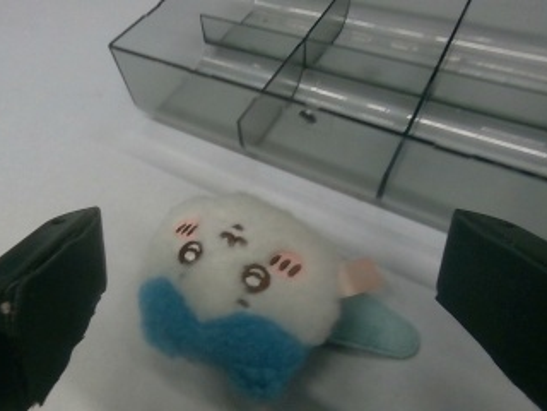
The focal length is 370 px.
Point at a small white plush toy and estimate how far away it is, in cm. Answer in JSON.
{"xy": [240, 286], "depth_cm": 10.2}
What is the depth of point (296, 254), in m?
0.107
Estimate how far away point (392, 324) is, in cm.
12.1
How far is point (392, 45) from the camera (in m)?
0.200
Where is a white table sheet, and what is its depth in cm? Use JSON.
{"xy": [0, 110], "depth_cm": 21.1}
